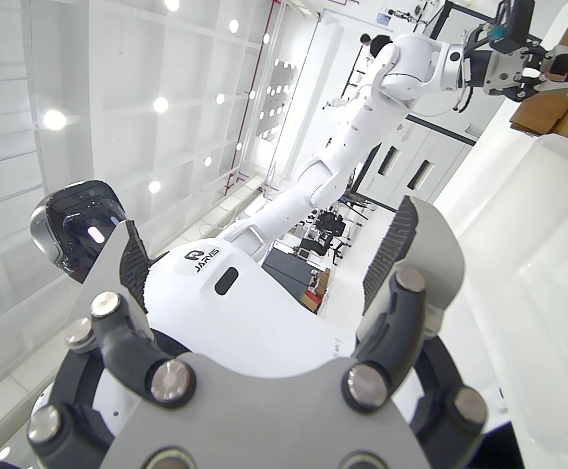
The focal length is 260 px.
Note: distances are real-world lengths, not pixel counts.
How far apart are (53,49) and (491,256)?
4.64 meters

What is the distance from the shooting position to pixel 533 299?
35.4 centimetres

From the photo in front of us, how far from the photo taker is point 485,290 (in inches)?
17.99

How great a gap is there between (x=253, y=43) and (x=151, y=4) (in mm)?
2890

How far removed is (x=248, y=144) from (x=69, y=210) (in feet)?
22.96

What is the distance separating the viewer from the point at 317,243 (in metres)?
4.85

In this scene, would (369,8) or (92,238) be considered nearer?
(92,238)

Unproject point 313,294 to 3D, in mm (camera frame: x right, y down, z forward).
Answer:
(454, 1051, 4687)

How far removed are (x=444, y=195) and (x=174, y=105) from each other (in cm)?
523.8

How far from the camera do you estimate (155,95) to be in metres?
4.24

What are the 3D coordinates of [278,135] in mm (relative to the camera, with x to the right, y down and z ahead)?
(-220, -2635, 6747)

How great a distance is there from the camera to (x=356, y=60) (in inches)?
219.64

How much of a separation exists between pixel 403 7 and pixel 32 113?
673.4cm

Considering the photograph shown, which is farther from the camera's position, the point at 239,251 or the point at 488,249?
the point at 239,251

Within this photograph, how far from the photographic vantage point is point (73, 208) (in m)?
0.48

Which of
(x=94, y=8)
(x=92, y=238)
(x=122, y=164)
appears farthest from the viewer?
(x=122, y=164)

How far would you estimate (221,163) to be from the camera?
272.91 inches

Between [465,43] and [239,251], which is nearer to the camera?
[465,43]

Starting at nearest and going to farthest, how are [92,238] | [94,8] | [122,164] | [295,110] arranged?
[92,238] → [94,8] → [122,164] → [295,110]

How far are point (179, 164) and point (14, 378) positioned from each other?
5.01 metres

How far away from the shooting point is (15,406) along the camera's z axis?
4.13 meters

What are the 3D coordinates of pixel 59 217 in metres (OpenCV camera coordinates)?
(-0.423, -0.030, 0.459)

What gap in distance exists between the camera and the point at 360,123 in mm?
517
